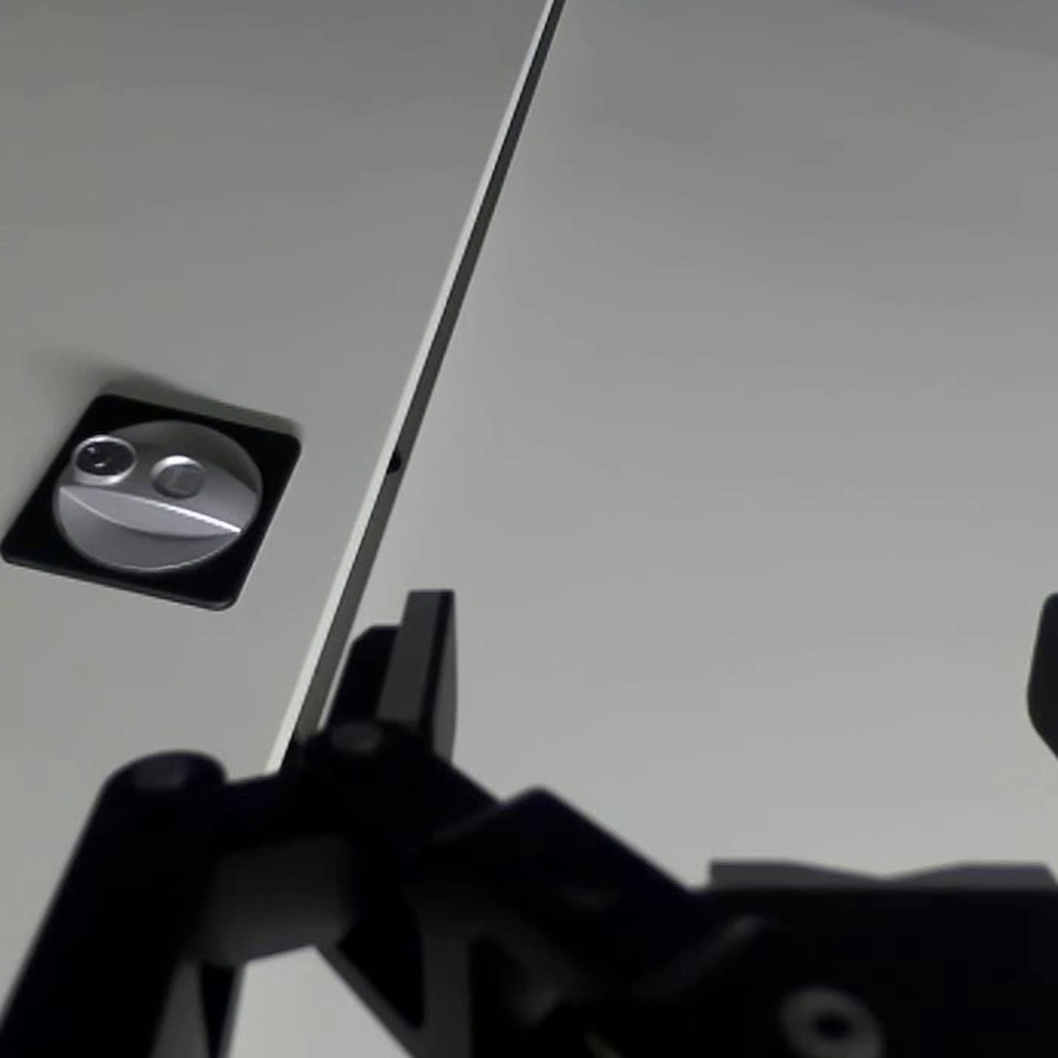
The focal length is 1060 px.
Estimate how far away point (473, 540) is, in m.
0.43
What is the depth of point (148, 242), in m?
0.51
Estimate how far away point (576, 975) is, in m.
0.08
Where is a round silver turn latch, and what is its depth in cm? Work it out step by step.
Position in the image: (163, 481)
Endpoints: (55, 497), (261, 497)
Size in the image = 261 - 55 = 206 px
Actual size: about 7.5 cm
Depth = focal length * actual size / size in the image = 1060 * 7.5 / 206 = 38.6 cm
